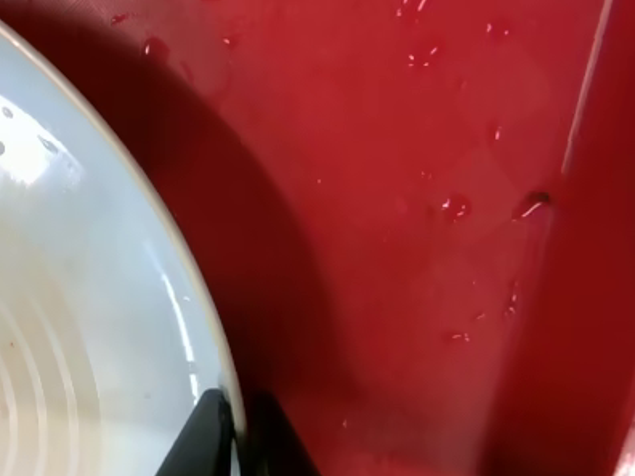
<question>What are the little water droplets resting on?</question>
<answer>The droplets are resting on the smooth red surface.</answer>
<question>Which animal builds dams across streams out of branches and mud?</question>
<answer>Beavers build dams out of branches and mud.</answer>
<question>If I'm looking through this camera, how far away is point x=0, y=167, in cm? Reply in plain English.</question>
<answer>Roughly 8.4 centimeters.</answer>
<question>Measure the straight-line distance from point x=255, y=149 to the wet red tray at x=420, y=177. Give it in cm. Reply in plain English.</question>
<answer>The distance is about 2.8 centimeters.</answer>
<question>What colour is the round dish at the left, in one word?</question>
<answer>White</answer>
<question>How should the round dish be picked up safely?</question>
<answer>Grip it firmly by the rim and lift it slowly, since it looks smooth and may be slippery.</answer>
